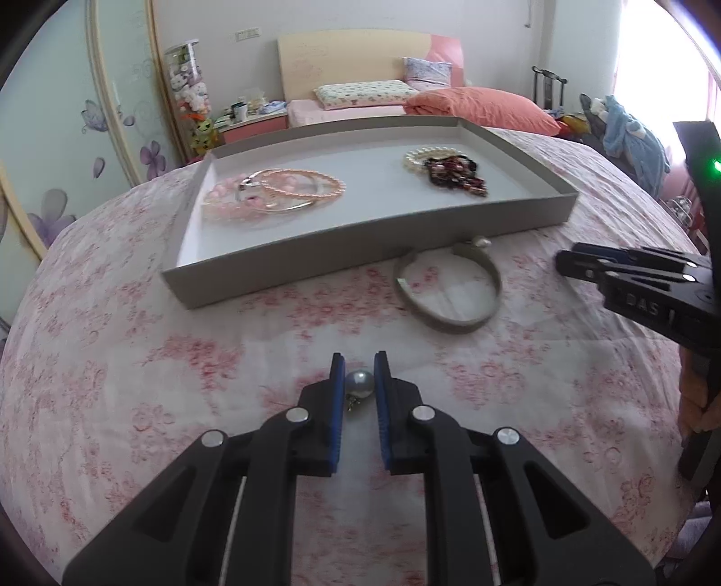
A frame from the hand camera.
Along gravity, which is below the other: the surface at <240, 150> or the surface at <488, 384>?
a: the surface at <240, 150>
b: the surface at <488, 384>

b

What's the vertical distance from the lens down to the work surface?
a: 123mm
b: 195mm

a

